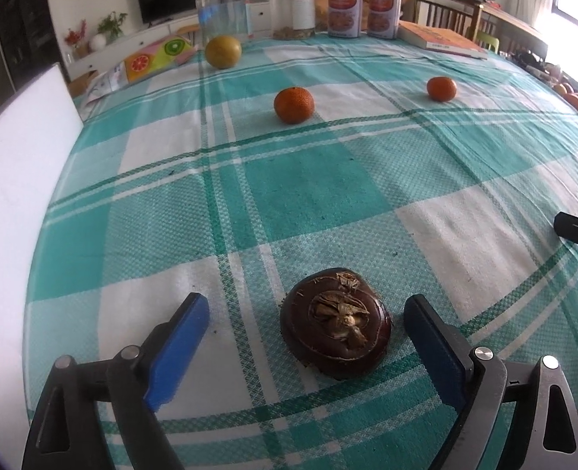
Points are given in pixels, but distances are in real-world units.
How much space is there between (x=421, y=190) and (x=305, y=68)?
22.6 centimetres

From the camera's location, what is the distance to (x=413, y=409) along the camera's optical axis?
84mm

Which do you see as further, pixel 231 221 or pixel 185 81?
pixel 185 81

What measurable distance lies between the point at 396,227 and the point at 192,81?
0.296m

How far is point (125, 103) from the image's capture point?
268mm

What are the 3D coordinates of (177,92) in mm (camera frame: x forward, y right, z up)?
(264, -135, 166)

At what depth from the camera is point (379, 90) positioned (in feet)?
0.781

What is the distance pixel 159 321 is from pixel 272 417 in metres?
0.068

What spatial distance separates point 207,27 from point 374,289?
450 mm

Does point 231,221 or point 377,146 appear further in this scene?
point 377,146

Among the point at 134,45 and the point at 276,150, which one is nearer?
the point at 276,150

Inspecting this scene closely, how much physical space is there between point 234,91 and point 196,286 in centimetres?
21.5

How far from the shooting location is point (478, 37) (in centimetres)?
123.0

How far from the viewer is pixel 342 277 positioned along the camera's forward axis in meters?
0.102

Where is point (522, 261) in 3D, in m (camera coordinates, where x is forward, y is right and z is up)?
(0.115, 0.141, -0.018)

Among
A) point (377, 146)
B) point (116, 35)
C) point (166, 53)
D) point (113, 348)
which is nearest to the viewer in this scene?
point (113, 348)

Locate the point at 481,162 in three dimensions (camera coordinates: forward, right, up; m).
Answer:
(0.168, 0.155, 0.057)

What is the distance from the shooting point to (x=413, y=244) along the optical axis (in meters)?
0.130

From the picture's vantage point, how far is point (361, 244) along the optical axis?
13.3 cm

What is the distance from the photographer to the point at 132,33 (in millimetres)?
1662

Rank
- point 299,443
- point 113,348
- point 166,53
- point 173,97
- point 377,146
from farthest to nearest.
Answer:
point 166,53, point 173,97, point 377,146, point 113,348, point 299,443

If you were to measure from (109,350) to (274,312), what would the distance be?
0.089 m

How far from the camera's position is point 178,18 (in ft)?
5.616
